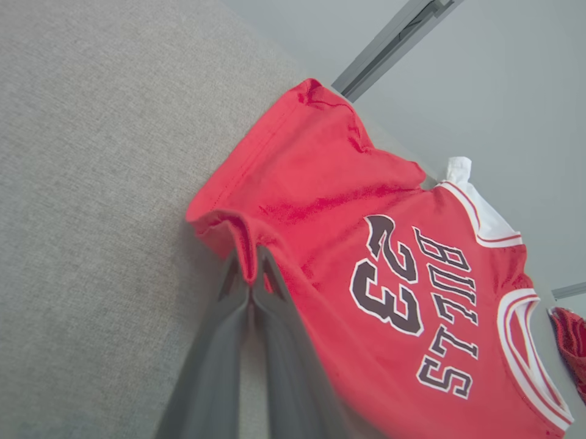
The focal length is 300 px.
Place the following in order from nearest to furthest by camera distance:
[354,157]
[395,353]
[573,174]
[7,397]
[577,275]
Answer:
[7,397], [395,353], [354,157], [573,174], [577,275]

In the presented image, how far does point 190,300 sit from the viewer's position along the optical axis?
0.500 ft

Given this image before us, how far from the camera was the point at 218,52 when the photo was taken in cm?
26.4

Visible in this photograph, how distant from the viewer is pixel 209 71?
24.0cm

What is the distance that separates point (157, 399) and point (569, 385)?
1.808ft

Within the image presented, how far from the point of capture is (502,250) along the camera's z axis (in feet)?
1.30

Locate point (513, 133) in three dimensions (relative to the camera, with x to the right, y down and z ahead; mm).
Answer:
(485, -192, 713)

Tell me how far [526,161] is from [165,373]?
899 mm

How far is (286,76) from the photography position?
32.4 cm

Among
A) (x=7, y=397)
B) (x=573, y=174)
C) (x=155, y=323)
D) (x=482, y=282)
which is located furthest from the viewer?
(x=573, y=174)

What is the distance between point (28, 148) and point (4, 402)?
11.2cm

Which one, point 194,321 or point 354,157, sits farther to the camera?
point 354,157

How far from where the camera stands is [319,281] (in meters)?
0.20

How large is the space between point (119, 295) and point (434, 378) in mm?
231

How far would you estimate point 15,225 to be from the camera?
0.385ft

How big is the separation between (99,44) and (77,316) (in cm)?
17.8

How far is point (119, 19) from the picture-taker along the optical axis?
0.681 feet

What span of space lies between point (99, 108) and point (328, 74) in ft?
1.92

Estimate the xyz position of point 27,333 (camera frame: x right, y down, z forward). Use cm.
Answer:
(-10.7, 4.7, 10.9)

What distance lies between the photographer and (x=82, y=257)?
129mm

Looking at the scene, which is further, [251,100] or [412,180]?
[412,180]

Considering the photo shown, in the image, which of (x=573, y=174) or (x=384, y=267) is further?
(x=573, y=174)

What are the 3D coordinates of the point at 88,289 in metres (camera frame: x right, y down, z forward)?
(-0.093, 0.032, 0.127)
